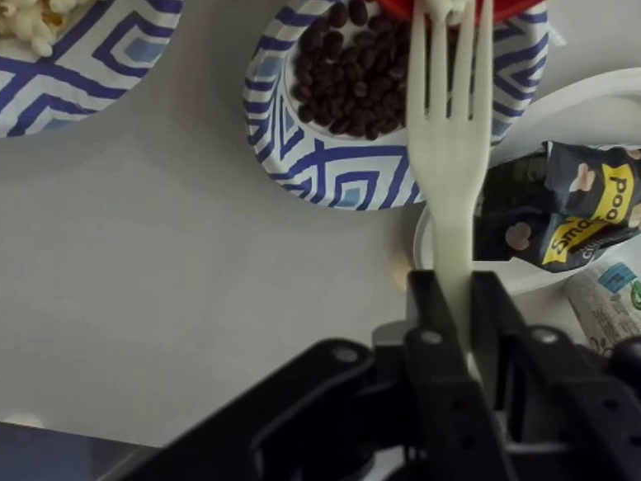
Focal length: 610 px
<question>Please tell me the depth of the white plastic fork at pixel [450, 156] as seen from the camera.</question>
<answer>~168mm</answer>
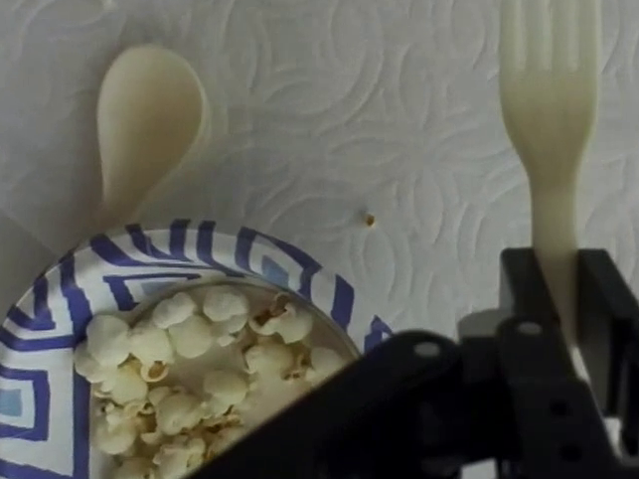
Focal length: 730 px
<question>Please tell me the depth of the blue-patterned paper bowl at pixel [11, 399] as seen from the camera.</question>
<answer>~253mm</answer>
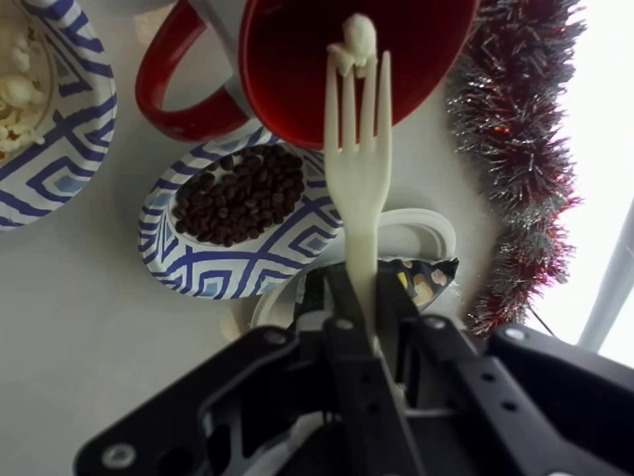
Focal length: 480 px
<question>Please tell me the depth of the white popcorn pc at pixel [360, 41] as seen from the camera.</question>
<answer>~160mm</answer>
